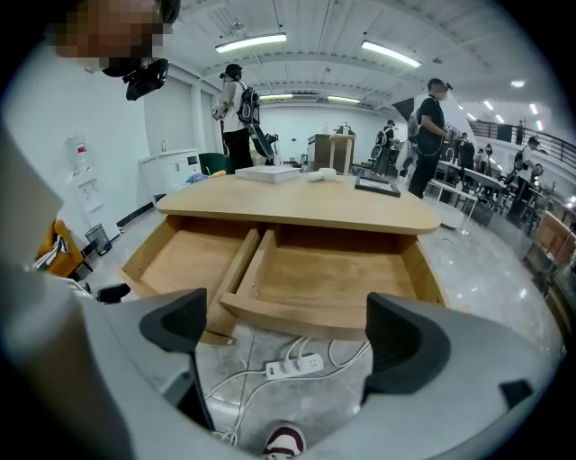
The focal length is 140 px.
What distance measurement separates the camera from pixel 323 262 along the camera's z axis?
295 mm

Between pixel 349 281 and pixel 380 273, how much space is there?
8.0 centimetres

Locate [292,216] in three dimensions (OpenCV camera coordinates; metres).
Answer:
(0.013, -0.020, 0.254)

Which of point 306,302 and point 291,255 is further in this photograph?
point 291,255

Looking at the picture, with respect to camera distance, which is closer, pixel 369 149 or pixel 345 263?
pixel 345 263

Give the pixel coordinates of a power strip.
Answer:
[292, 367]

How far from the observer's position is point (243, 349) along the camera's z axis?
0.374 meters

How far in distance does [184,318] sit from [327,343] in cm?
52.6

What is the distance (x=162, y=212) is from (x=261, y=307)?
1.343 feet

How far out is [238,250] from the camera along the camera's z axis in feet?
1.098

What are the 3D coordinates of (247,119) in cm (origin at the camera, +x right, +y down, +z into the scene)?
(-41.5, -116.8, 123.2)

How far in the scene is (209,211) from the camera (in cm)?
28.4

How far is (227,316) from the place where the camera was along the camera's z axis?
0.602 feet

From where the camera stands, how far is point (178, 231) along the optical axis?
405 mm

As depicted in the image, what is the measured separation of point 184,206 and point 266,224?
24.2 cm

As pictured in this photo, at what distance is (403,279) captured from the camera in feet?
0.770

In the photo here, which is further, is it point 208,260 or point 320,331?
point 208,260

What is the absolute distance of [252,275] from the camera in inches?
8.03
